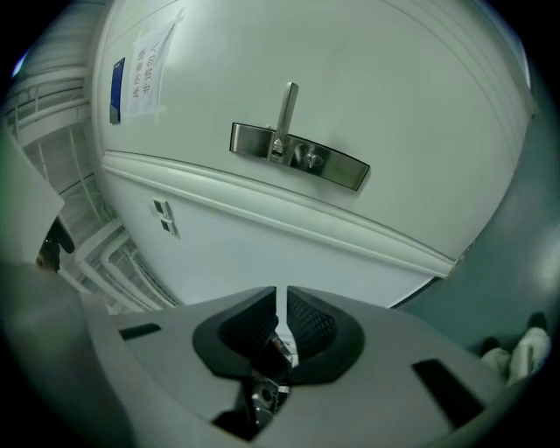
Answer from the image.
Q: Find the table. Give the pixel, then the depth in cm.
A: no table visible
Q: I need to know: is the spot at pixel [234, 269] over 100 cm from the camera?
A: no
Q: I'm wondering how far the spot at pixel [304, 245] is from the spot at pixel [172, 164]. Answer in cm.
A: 50.3 cm
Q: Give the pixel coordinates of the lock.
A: [297, 154]
